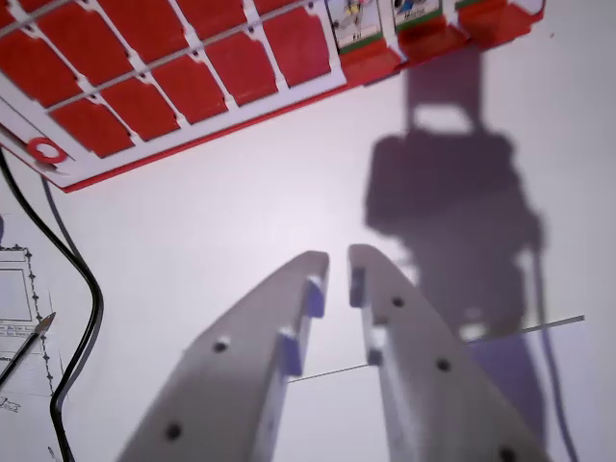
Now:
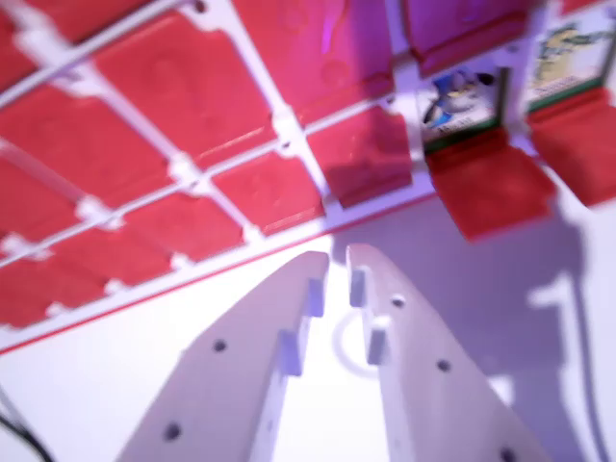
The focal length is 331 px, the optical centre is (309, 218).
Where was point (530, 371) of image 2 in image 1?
[462, 209]
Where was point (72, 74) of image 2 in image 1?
out of view
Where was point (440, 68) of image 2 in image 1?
out of view
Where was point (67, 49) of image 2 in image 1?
out of view
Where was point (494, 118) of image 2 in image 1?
[439, 9]
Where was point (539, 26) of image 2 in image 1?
out of view
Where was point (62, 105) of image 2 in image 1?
out of view
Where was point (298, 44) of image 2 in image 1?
out of view
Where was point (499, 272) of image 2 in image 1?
[443, 134]
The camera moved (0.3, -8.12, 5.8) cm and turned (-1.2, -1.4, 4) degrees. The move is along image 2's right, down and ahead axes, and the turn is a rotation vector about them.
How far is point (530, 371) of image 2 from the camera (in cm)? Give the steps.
Match in image 1: (462, 209)
Lens distortion: small
Without the rotation = (462, 209) rotated by (1.2, 1.4, -4) degrees = (471, 191)
Shift in y = 191 - 371 = -180 px
Pixels from centre = 191 - 218 = -27 px
Depth = (focal length * move down - pixels from centre * move ahead) / shift = (331 * (-8.12) - (-27) * 5.8) / (-180) = (-2687.72 - (-156.6)) / (-180) = -2531.12 / (-180) = 14.1 cm
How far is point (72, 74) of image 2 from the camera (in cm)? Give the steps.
Match in image 1: out of view, so can't triangulate
Depth by eye ~ 6.7 cm
